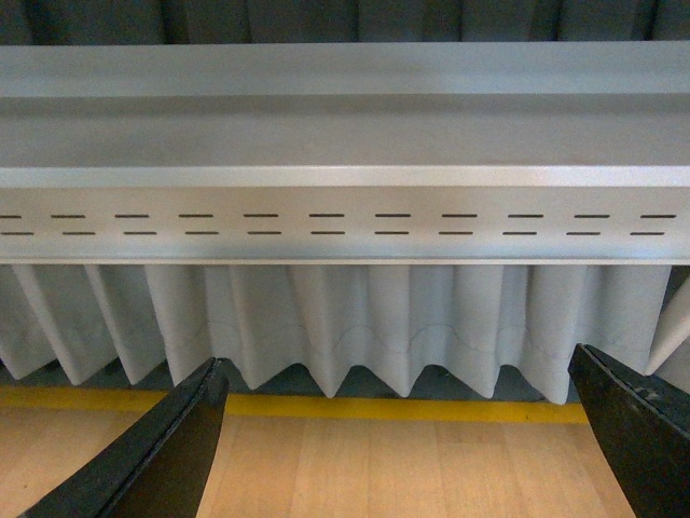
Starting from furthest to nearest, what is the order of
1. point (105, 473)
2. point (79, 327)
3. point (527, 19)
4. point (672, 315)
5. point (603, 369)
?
point (79, 327) → point (672, 315) → point (527, 19) → point (603, 369) → point (105, 473)

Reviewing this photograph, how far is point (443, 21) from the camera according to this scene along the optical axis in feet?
1.729

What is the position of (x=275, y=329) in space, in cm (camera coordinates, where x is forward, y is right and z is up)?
(76.6, -12.4, -11.7)

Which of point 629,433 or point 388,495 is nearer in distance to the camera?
point 629,433

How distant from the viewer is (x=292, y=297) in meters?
0.749

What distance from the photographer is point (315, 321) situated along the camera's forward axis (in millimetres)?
711

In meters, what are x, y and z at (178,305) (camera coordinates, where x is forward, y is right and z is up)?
(0.700, -0.273, -0.068)

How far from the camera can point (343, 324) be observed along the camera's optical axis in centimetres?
74.5

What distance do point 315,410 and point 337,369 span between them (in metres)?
0.094

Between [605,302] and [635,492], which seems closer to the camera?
[635,492]

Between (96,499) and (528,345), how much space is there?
2.535 feet

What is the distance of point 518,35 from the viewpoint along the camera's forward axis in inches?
20.49

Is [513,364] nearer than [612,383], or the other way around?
[612,383]

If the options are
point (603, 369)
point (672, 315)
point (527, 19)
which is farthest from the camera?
point (672, 315)

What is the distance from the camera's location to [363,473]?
2.253 feet

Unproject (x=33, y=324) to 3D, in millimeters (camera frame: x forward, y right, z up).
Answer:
(805, -590, -114)

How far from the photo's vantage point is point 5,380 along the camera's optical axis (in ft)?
2.774

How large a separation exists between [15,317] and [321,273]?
585mm

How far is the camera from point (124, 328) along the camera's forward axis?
29.83 inches

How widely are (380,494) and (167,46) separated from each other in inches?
26.97

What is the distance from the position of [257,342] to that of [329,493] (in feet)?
0.886

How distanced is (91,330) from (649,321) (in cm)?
95.2

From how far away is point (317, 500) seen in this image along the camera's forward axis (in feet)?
2.138
